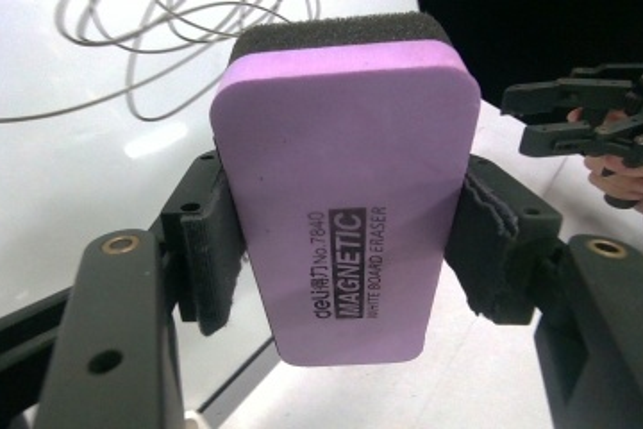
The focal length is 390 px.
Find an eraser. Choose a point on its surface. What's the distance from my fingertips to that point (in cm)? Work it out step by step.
Where the fingertips would meet: at (333, 197), depth ~ 10.8 cm
Eraser: at (343, 195), depth ~ 9.3 cm
Ahead = object depth - fingertip depth = 9.3 - 10.8 = -1.5 cm
Right of the fingertips ~ 0.2 cm
Down from the fingertips ~ 0.0 cm
Straight-line distance = sqrt(ahead**2 + right**2 + down**2) = sqrt((-1.5)**2 + 0.2**2 + 0.0**2) = 1.5 cm
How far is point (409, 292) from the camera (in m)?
0.114
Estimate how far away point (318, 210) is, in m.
0.095
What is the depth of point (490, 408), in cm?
23.4
